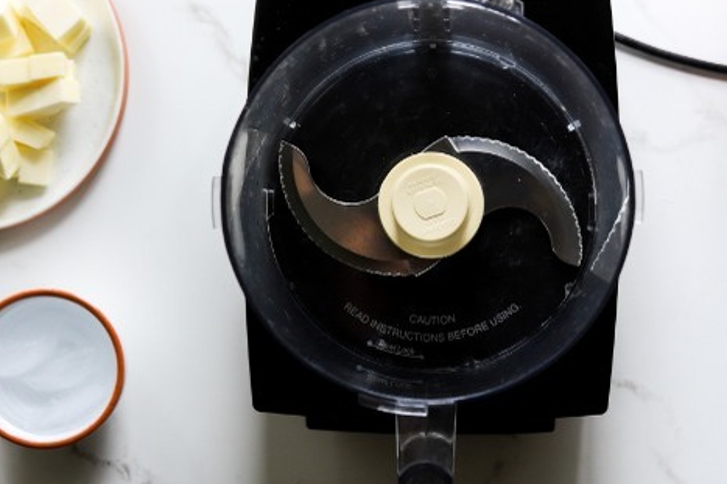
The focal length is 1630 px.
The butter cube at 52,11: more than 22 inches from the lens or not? Yep.
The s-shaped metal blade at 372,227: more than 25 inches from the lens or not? Yep.
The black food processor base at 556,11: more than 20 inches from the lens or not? Yep.
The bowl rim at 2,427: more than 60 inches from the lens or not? Nope.
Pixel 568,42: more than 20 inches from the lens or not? Yep.
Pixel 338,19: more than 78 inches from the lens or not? Nope.
